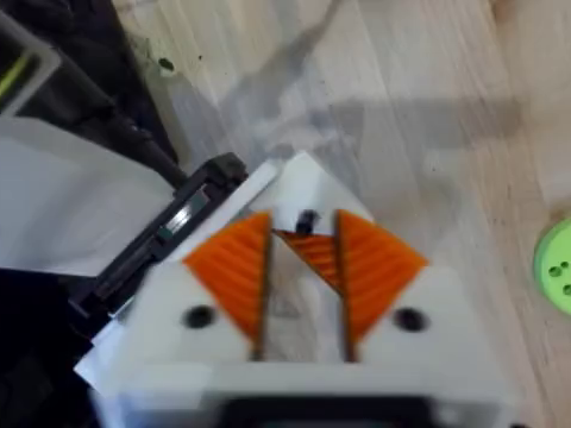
<question>i need the depth for the spot at (214, 184)
[A] 4.6 cm
[B] 19.8 cm
[C] 9.5 cm</question>
<answer>B</answer>
<question>What is the depth value of the spot at (556, 212)?
[A] 57.1 cm
[B] 35.4 cm</question>
<answer>B</answer>
<question>What's the distance from my viewpoint to the spot at (300, 245)?
[A] 21.5 cm
[B] 9.9 cm</question>
<answer>A</answer>
<question>What's the camera's distance to the spot at (170, 63)?
[A] 26.4 cm
[B] 38.2 cm</question>
<answer>B</answer>
<question>how far the spot at (179, 172) from the spot at (170, 63)
[A] 4.4 cm
[B] 9.4 cm
[C] 19.9 cm
[D] 42.2 cm</question>
<answer>C</answer>
<question>Find the distance between the spot at (32, 234) and the camera.
[A] 15.7 cm
[B] 28.1 cm</question>
<answer>A</answer>
<question>Which is farther from the spot the photo was taken from, the spot at (556, 328) or the spot at (179, 172)?
[A] the spot at (179, 172)
[B] the spot at (556, 328)</question>
<answer>B</answer>
